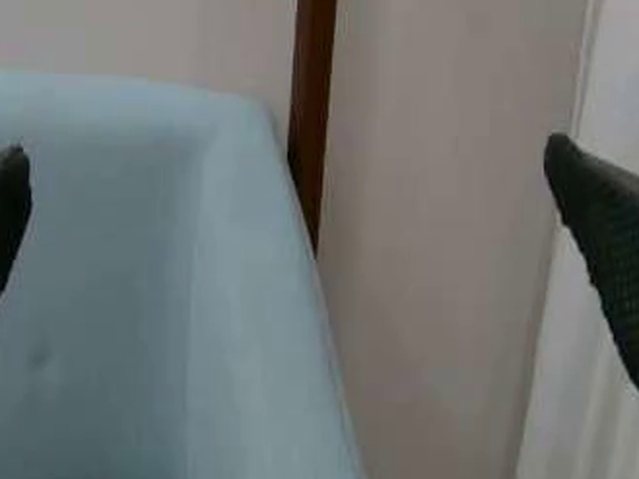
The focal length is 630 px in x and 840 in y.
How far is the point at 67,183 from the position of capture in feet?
2.230

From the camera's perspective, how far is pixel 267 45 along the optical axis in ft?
2.606

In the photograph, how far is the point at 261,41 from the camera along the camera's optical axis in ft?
2.596

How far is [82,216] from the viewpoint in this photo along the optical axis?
2.267 feet

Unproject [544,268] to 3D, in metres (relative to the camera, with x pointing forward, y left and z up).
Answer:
(0.964, -0.318, -0.028)

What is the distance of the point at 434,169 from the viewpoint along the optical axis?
2.902ft

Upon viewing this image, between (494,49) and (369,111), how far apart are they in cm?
18.2

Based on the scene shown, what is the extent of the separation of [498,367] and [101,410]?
568mm

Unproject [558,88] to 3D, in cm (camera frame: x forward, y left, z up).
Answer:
(91.1, -32.4, 15.9)

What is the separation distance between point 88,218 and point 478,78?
52.8 centimetres

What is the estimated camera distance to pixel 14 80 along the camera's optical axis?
0.696 m

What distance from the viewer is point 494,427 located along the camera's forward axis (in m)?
0.999

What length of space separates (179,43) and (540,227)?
1.789ft

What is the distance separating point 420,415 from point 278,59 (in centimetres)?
44.2

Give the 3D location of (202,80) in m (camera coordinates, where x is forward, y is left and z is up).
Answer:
(0.779, 0.149, 0.151)

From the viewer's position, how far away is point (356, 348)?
90.8cm

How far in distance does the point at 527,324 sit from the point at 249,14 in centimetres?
53.0

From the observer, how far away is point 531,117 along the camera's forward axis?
2.983 ft
